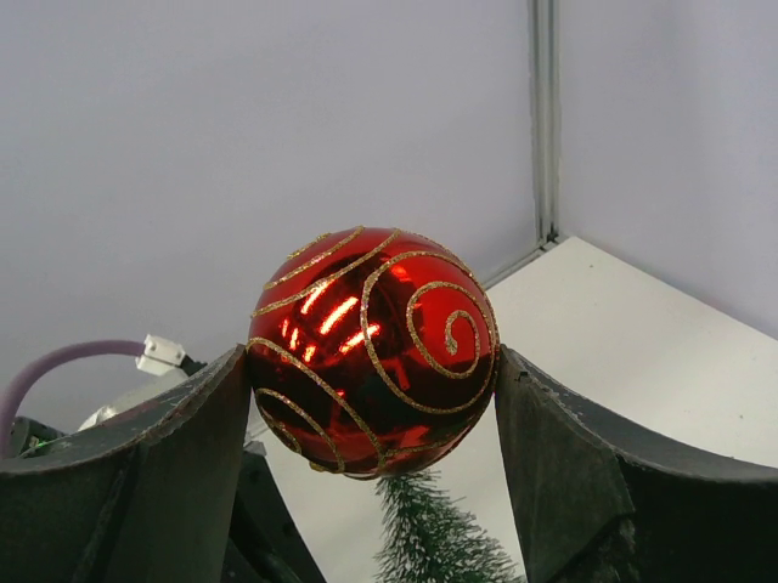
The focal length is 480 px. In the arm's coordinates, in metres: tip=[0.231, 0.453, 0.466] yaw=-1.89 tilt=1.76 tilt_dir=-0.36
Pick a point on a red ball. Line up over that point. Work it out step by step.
Red ball: at (372, 352)
Spot straight below the gripper: (377, 360)
Offset right in the image ≈ 0.005 m
Offset up in the image ≈ -0.022 m
Image right, in the arm's axes = (cos(yaw), sin(yaw)) = (cos(-1.89), sin(-1.89)) = (-0.314, -0.949)
Image up, in the arm's axes = (-sin(yaw), cos(yaw)) = (0.949, -0.314)
Move = offset right × image right + offset up × image up = 0.005 × (-0.314, -0.949) + (-0.022) × (0.949, -0.314) = (-0.022, 0.002) m
Target = tip + move = (0.231, 0.453) + (-0.022, 0.002) = (0.209, 0.455) m
Length of the move = √((-0.022)² + 0.002²) = 0.022 m
Lined up already (within 0.02 m)? 0.022 ≥ 0.02, so no
